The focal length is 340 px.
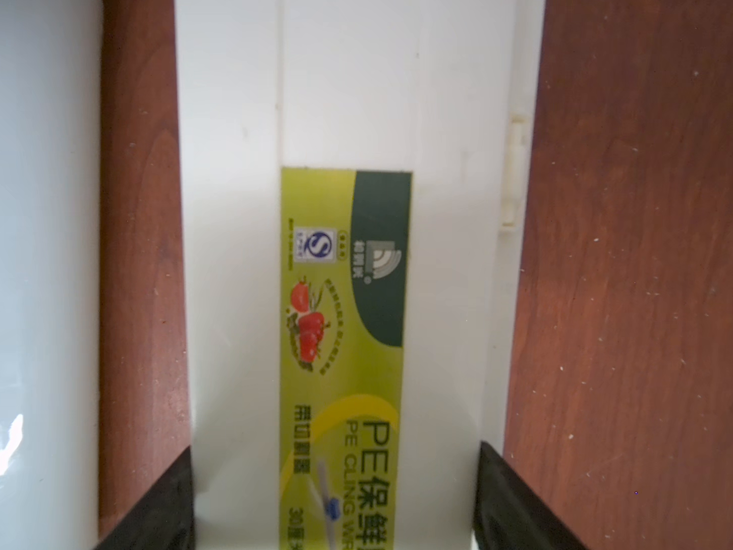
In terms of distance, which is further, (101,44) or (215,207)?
(101,44)

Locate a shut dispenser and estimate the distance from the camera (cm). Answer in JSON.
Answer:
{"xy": [342, 105], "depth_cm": 7.3}

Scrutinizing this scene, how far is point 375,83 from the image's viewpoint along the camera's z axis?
72mm

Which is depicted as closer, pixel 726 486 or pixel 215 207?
pixel 215 207

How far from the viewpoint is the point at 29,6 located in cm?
13.1

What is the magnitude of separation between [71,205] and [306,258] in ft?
0.496

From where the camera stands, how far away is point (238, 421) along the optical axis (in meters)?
0.078

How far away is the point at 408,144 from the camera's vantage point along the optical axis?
0.073m

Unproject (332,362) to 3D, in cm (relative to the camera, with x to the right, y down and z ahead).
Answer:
(-0.8, 1.8, 7.7)

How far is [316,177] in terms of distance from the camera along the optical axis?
74 mm

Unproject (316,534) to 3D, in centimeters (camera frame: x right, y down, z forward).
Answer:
(-1.3, 6.0, 8.3)

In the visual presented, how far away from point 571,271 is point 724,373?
3.88 inches

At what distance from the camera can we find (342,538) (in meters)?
0.084

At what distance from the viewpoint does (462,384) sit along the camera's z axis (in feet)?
0.268

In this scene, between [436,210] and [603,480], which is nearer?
[436,210]

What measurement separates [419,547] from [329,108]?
0.329 ft

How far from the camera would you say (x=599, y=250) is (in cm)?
17.7

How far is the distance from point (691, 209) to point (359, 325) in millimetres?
195
